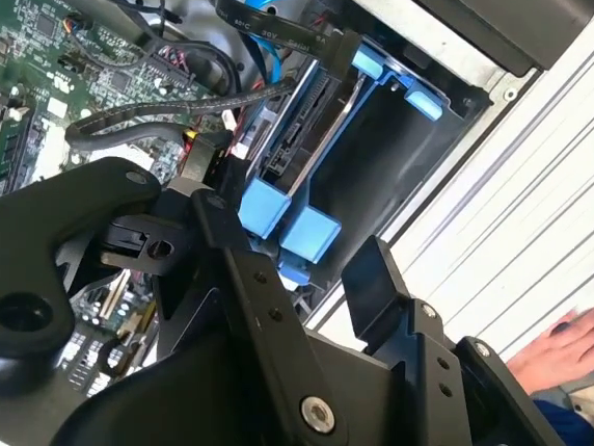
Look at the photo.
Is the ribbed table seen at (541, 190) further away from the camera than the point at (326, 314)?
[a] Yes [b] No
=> [a]
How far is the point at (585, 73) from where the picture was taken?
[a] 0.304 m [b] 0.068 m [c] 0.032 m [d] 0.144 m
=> [a]
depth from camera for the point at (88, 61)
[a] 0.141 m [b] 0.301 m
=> [b]
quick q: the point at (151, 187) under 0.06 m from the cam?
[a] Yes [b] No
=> [b]
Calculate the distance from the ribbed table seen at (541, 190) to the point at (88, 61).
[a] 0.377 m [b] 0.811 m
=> [a]
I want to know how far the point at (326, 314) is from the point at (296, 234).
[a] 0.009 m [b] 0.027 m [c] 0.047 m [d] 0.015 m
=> [c]
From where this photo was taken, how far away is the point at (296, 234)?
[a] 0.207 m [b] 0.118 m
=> [a]
